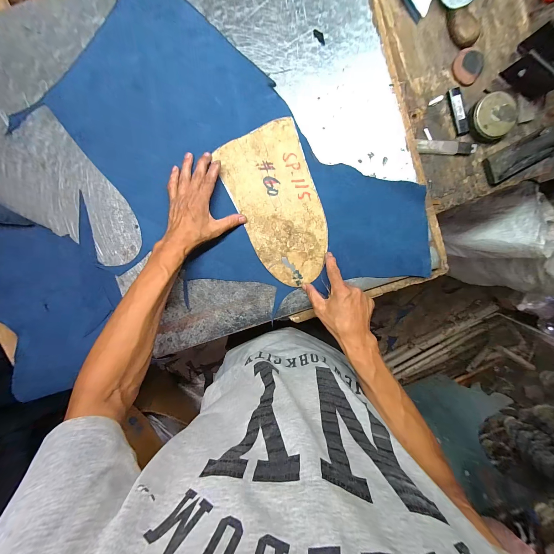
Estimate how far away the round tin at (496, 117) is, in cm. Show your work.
Edge pixels: (493, 91), (493, 143)
Physical size ≈ 9.4 cm
Size in the image = 143 − 91 = 52 px
Focal length ≈ 240 px
Depth = focal length × physical size ÷ size in the image = 240 × 9.4 ÷ 52 = 43.4 cm
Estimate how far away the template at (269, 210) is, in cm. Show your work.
Edge pixels: (251, 131), (308, 283)
Physical size ≈ 29.6 cm
Size in the image = √((308 − 251)² + (283 − 131)²) = 162 px
Depth = focal length × physical size ÷ size in the image = 240 × 29.6 ÷ 162 = 43.9 cm
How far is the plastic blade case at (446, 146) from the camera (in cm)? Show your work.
Edge pixels: (416, 146), (476, 148)
Physical size ≈ 11.3 cm
Size in the image = √((476 − 416)² + (148 − 146)²) = 60 px
Depth = focal length × physical size ÷ size in the image = 240 × 11.3 ÷ 60 = 45.2 cm
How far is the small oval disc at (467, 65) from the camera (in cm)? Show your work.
Edge pixels: (467, 48), (467, 86)
Physical size ≈ 6.8 cm
Size in the image = 86 − 48 = 38 px
Depth = focal length × physical size ÷ size in the image = 240 × 6.8 ÷ 38 = 42.9 cm
